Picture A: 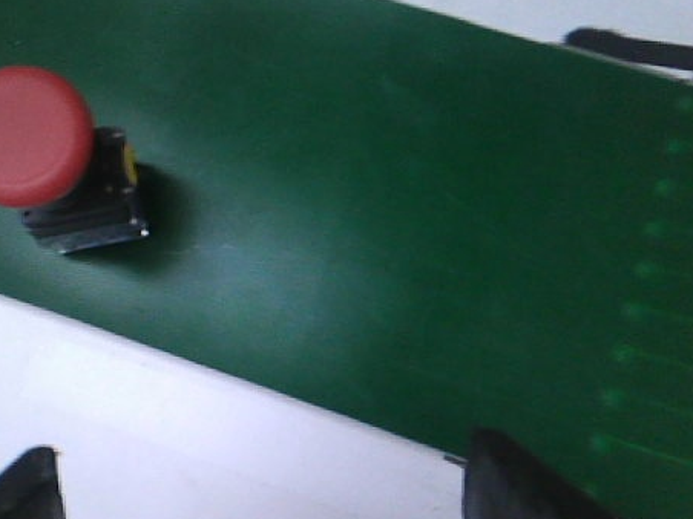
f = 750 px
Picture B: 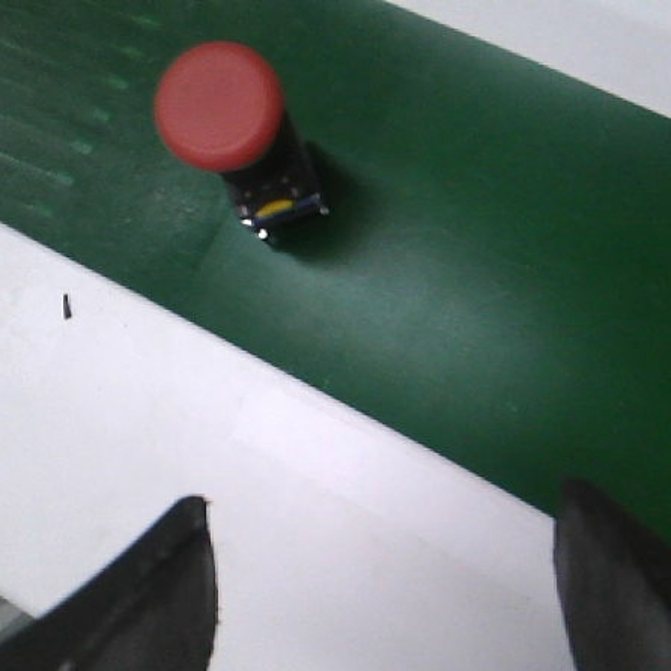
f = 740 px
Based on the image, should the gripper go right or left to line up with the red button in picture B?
Left
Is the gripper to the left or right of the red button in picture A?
Right
